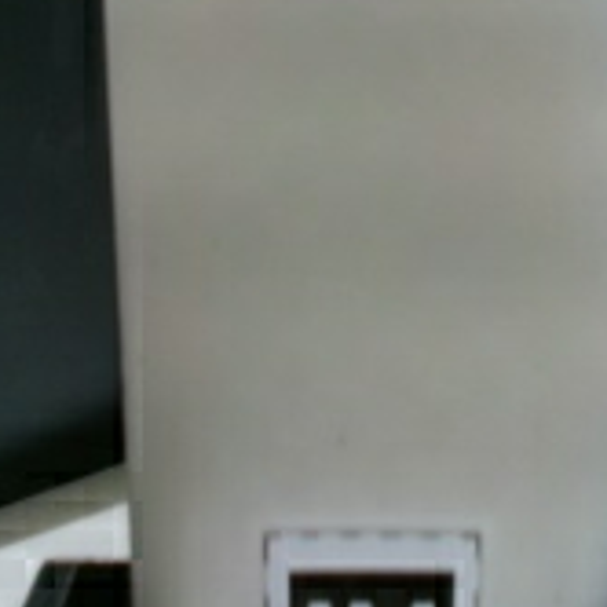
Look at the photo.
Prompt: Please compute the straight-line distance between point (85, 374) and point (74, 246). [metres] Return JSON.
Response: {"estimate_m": 0.035}

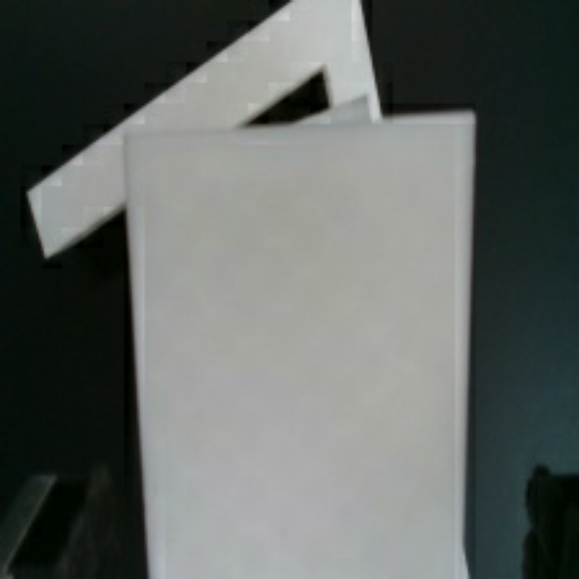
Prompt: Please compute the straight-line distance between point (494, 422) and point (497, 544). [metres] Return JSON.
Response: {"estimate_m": 0.045}

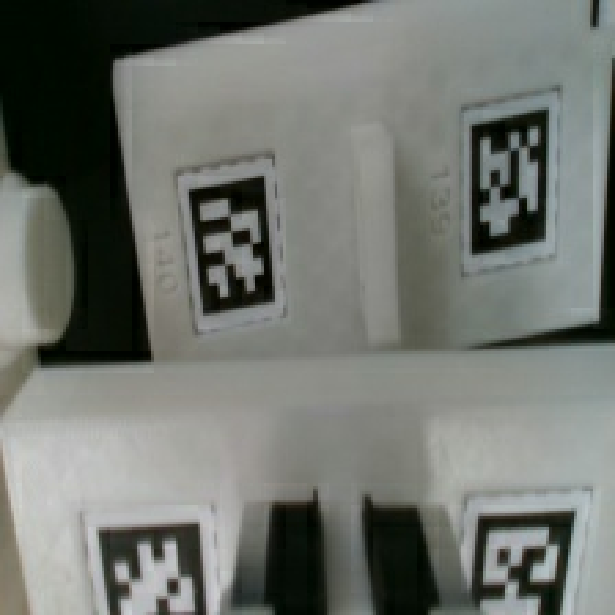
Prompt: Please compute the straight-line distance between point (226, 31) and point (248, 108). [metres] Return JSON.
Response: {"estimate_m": 0.016}

